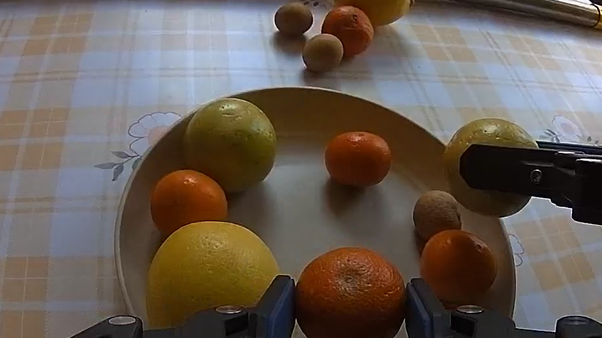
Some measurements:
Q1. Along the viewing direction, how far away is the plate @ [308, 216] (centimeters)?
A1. 25.9

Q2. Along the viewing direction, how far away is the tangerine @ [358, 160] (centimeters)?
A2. 25.8

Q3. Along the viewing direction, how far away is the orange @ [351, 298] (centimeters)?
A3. 12.9

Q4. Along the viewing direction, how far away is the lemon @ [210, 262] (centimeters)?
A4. 16.9

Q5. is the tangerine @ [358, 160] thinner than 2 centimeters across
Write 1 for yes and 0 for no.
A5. 0

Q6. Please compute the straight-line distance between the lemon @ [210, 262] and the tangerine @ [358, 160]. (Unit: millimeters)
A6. 112

